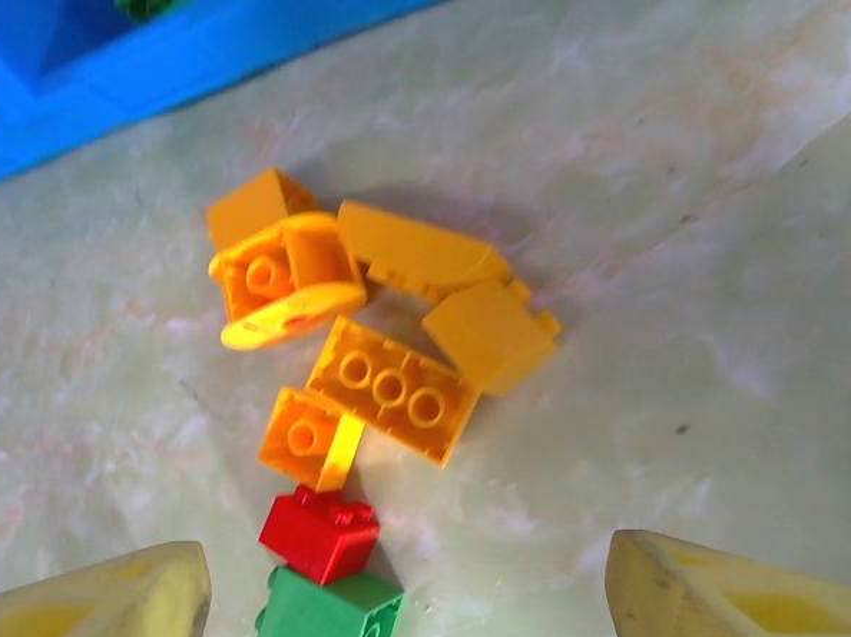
Question: With 25 cm more along my pointing direction, would I still be short of the legos seen at (x=393, y=385)? (Y/N)
Answer: N.

